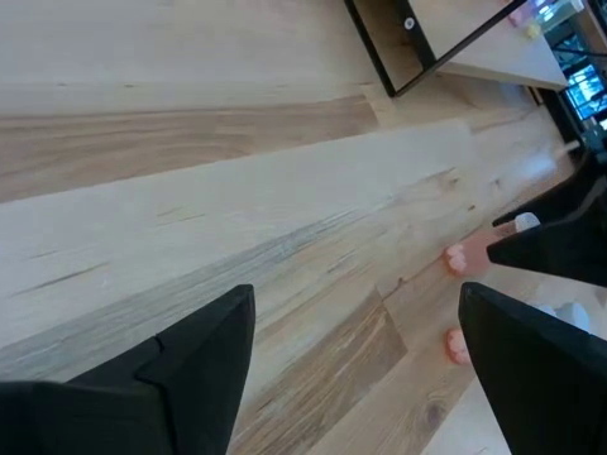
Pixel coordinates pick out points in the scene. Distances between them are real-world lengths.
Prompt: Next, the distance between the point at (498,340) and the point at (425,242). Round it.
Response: Roughly 8 in.

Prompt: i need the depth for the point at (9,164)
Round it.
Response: About 6 in from the camera.

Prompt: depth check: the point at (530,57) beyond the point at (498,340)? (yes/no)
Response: Yes

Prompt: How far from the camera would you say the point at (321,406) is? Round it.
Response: Close to 7 in.

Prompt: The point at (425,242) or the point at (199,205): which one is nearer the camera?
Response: It's the point at (199,205).

